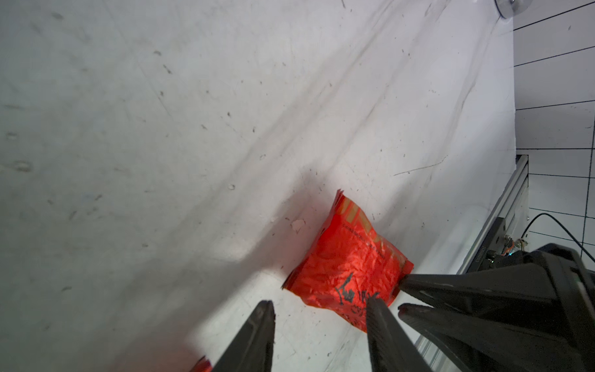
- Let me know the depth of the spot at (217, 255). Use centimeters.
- It's 10.2cm away.
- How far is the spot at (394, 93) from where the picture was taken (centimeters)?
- I'd estimate 16.3cm.
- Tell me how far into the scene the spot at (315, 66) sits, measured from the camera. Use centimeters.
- Somewhere near 11.9cm.
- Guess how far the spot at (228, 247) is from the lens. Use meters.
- Roughly 0.105m from the viewpoint.
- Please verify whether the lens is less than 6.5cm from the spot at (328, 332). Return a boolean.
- False
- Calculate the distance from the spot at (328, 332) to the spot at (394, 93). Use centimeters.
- The distance is about 16.8cm.
